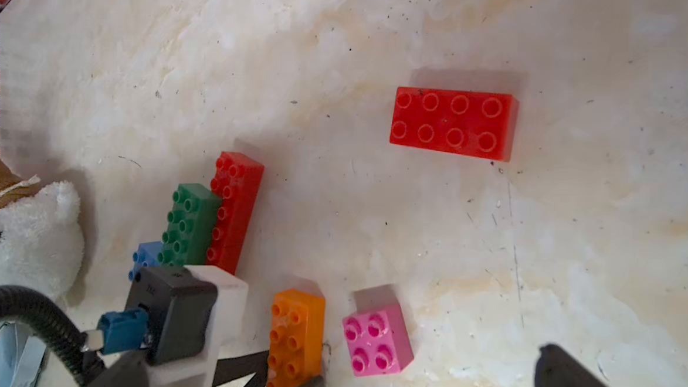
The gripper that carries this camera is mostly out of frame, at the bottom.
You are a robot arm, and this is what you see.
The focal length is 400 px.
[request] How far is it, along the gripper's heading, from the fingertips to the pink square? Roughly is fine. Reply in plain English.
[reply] The pink square is 10cm ahead.
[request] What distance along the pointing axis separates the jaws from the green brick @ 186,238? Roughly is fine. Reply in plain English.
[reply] 18cm.
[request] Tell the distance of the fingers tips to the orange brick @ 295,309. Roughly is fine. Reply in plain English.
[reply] Close to 17cm.
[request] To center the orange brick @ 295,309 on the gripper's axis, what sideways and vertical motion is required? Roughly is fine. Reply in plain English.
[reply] You'd move 3cm left and 12cm down.
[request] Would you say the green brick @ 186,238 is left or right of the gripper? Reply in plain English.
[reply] From what I can see, left.
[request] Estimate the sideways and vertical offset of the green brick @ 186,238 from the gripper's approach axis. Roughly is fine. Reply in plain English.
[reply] Go 11cm left and 10cm down.
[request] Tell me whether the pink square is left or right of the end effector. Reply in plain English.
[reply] Confirmed: right.
